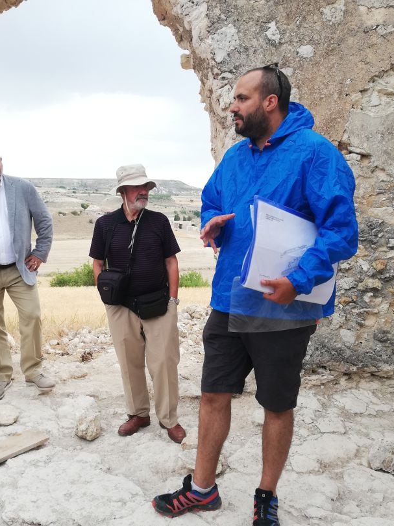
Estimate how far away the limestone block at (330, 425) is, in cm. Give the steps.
Opposite edges: (316, 424), (344, 426)
Actual span: about 18.4 cm
Span in pixels = sqrt((344 - 316)^2 + (426 - 424)^2) = 28 px
Focal length: about 500 px
Distance = focal length * actual span / span in pixels = 500 * 18.4 / 28 = 328.6 cm
